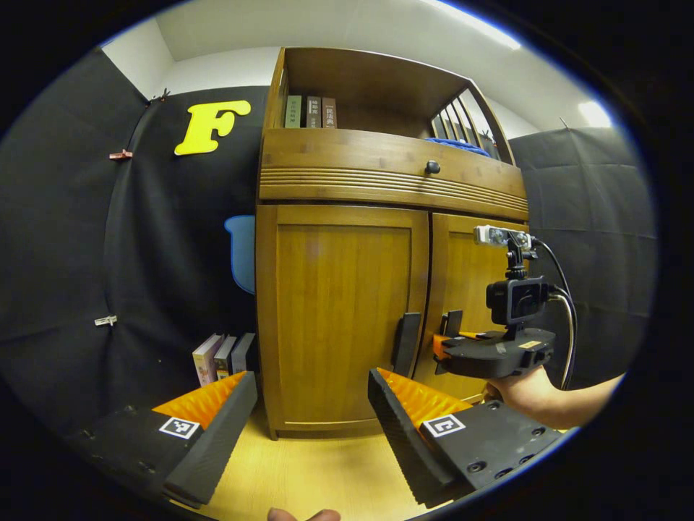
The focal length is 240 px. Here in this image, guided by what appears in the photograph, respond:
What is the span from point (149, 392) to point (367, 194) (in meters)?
1.23

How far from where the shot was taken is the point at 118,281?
549 mm

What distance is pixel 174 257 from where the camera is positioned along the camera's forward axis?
25.91 inches

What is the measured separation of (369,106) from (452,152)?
0.55 m

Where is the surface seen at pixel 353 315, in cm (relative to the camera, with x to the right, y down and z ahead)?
(1.2, 10.0, 36.5)

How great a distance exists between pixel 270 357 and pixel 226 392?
0.27 meters

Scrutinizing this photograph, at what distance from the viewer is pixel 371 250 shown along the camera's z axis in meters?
0.36

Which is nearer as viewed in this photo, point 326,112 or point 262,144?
point 262,144

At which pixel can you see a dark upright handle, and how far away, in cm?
[405, 344], 34.5 cm

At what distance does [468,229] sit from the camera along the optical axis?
0.39 metres

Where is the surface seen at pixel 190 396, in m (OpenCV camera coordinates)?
(-0.084, 0.088, 0.085)

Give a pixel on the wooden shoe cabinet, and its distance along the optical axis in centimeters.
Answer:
[391, 184], 35.9 centimeters

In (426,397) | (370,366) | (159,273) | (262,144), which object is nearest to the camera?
(426,397)

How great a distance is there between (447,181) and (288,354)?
0.44 m

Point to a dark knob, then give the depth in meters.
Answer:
[431,167], 0.347 meters

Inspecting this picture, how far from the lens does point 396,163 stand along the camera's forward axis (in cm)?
36.0

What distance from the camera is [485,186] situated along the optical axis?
0.39 metres

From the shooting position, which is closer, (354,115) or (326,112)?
(326,112)

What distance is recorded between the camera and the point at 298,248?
34.2cm

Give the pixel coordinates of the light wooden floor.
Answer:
(312, 463)

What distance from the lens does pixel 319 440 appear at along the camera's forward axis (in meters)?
0.42
